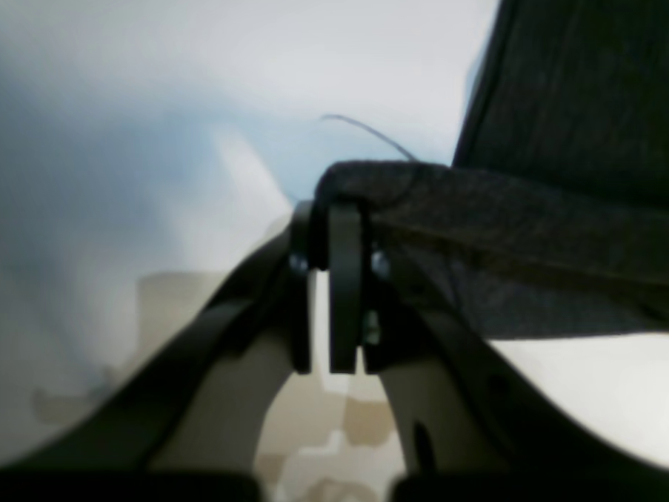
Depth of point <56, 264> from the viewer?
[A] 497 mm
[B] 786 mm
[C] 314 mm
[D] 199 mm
[D]

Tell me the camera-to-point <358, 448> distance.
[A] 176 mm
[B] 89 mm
[A]

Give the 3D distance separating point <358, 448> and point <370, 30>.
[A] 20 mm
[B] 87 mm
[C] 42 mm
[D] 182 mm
[D]

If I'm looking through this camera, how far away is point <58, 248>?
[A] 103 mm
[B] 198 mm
[B]

